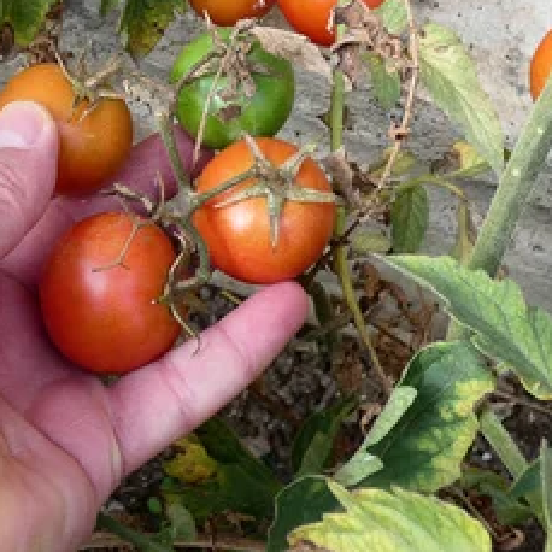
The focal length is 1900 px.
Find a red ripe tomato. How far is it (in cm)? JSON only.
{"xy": [109, 292], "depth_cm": 59.8}
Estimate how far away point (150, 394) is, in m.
0.670
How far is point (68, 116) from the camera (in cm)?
62.7
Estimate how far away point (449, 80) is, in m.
0.555
